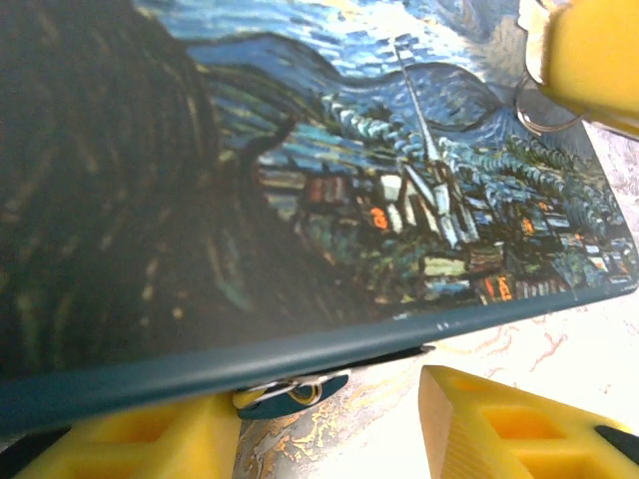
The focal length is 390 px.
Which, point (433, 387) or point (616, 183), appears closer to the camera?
point (433, 387)

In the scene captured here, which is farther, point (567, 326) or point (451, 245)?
point (567, 326)

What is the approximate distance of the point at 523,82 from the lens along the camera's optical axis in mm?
83

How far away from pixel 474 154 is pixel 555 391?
0.573 feet

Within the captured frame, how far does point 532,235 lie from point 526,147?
1.9 cm

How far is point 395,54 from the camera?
5.9cm

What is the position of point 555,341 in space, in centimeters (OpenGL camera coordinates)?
(12.0, -5.3, -20.2)

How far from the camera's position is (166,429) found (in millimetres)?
67

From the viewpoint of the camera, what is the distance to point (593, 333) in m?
0.229

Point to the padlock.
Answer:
[292, 392]

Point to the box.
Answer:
(301,200)

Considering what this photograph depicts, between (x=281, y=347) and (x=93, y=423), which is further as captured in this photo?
(x=93, y=423)

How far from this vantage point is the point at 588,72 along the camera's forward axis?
0.229ft

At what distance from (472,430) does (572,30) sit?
0.235ft

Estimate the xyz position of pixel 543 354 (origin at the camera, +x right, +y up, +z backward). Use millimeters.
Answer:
(108, -56, -191)

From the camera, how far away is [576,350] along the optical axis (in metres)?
0.210

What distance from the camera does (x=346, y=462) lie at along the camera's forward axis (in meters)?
0.114

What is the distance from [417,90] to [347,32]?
0.013m

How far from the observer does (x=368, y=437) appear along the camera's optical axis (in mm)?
121
